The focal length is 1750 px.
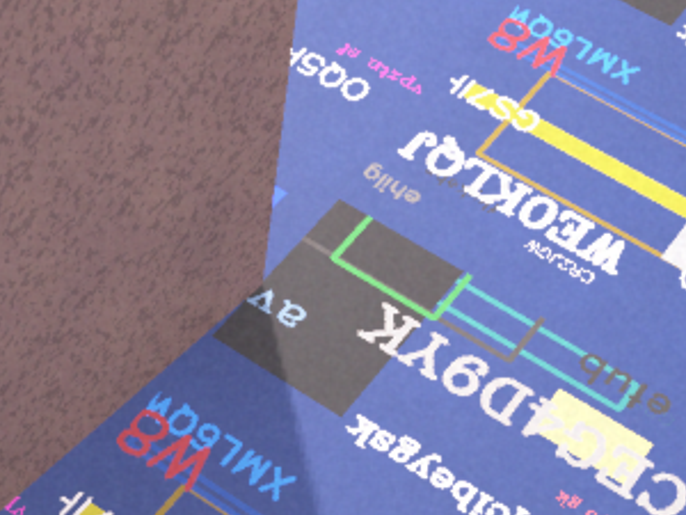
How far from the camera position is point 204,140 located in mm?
423

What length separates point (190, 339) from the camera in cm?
48.8

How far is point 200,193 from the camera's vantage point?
438 mm

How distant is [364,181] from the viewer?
53.5 centimetres

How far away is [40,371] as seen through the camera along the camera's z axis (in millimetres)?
423

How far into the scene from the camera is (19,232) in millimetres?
376

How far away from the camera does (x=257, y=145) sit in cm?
44.9
